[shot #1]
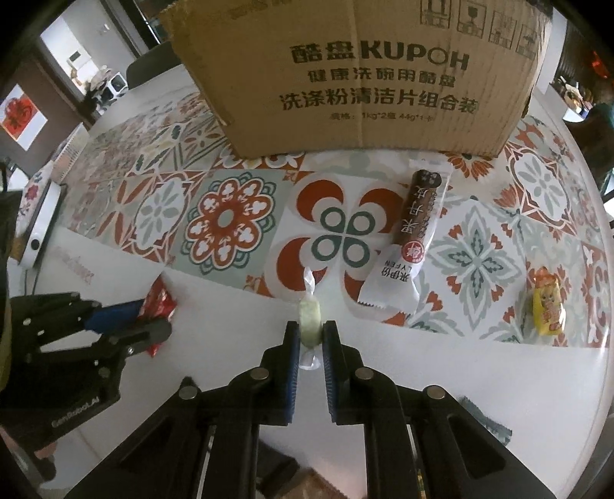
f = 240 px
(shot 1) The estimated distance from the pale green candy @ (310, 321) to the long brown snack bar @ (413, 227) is 77 mm.
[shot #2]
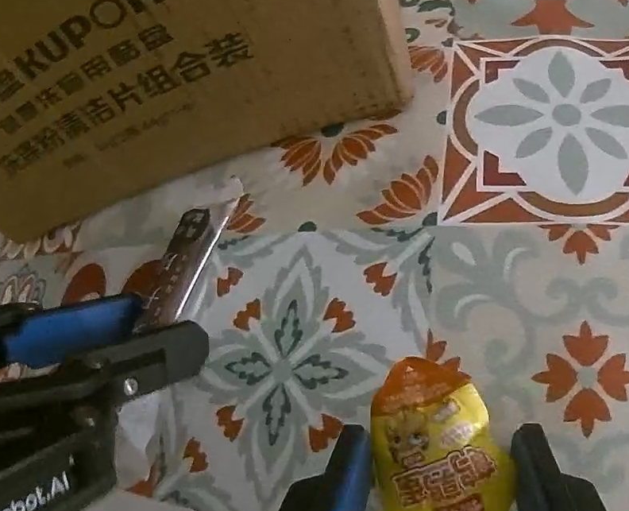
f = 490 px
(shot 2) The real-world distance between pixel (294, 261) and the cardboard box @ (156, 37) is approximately 91 mm.
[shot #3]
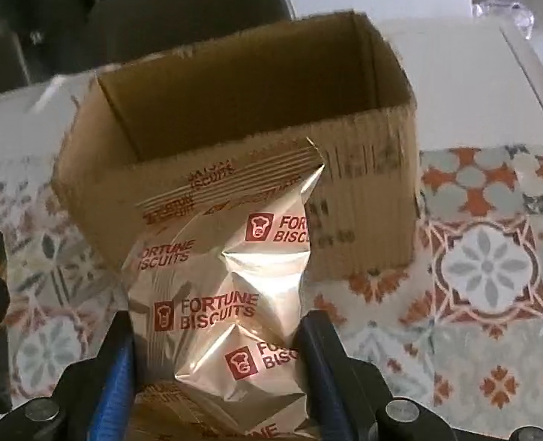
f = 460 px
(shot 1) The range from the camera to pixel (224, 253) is 159 mm.
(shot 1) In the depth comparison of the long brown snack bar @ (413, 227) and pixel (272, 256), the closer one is the long brown snack bar @ (413, 227).
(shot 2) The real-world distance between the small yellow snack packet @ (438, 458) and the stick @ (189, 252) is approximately 110 mm.
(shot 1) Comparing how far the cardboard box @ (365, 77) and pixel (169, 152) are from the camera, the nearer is the cardboard box @ (365, 77).
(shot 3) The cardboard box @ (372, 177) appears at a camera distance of 272 mm.
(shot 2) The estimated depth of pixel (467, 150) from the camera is 163 mm.
